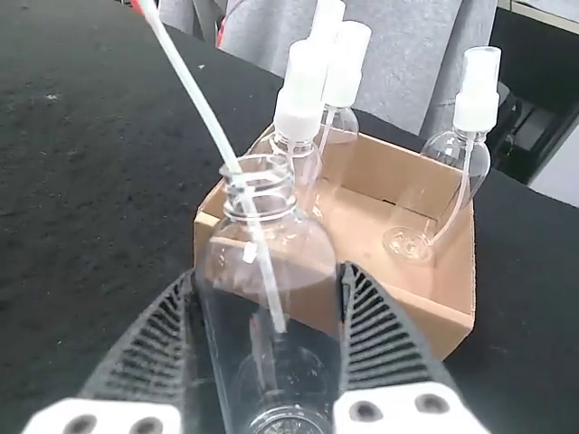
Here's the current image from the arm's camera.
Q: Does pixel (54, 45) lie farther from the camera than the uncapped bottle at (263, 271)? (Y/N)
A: Y.
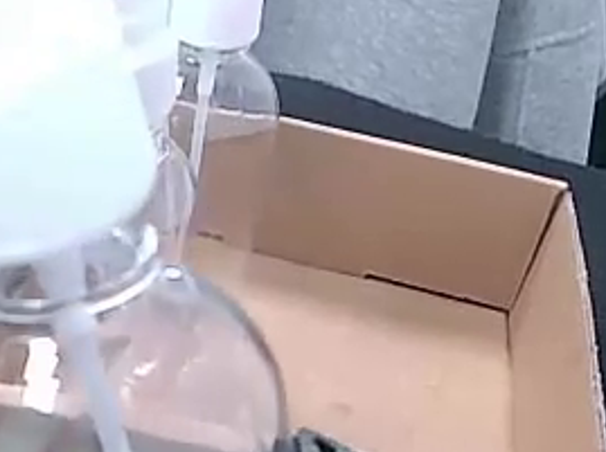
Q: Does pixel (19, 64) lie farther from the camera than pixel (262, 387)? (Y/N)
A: N.
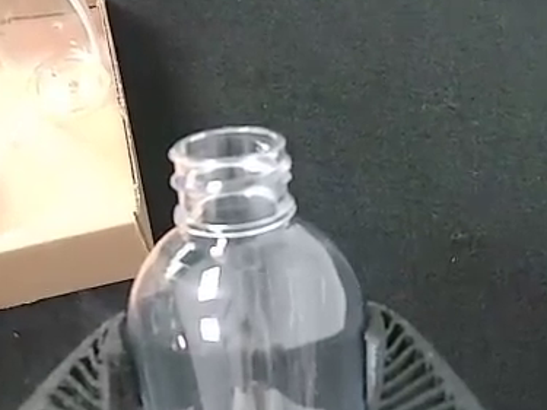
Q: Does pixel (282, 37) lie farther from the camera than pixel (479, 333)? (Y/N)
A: Y.
